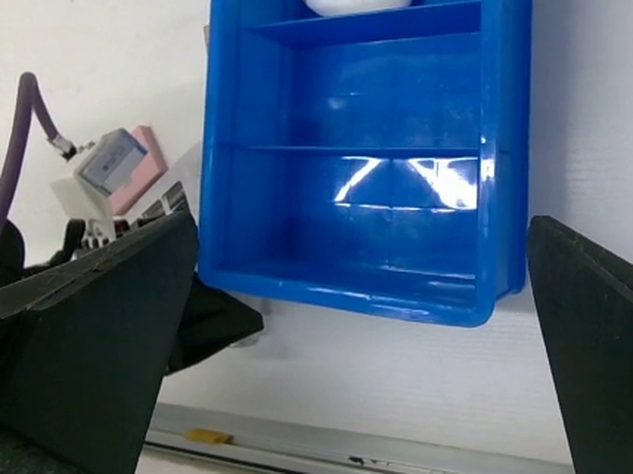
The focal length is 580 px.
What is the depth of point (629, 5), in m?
0.339
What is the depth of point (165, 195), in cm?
50.0
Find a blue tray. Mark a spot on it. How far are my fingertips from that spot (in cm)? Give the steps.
Where the fingertips would meet: pixel (359, 227), depth ~ 14.9 cm
Blue tray: pixel (363, 177), depth ~ 40.8 cm
Forward = object depth - fingertip depth = 40.8 - 14.9 = 25.9 cm
Right of the fingertips ~ -0.7 cm
Down from the fingertips ~ -0.1 cm
Straight-line distance = sqrt(forward**2 + right**2 + down**2) = sqrt(25.9**2 + (-0.7)**2 + (-0.1)**2) = 25.9 cm
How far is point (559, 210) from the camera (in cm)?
34.8
